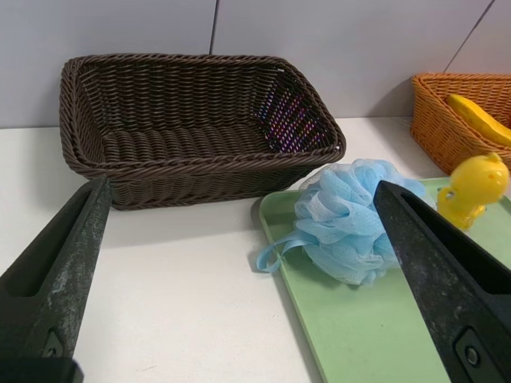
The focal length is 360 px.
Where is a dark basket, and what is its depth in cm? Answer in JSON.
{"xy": [193, 164], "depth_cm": 33.1}
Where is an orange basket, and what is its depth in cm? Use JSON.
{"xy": [446, 132], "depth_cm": 51.0}
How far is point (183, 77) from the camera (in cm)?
45.9
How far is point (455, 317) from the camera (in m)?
0.083
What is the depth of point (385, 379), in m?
0.320
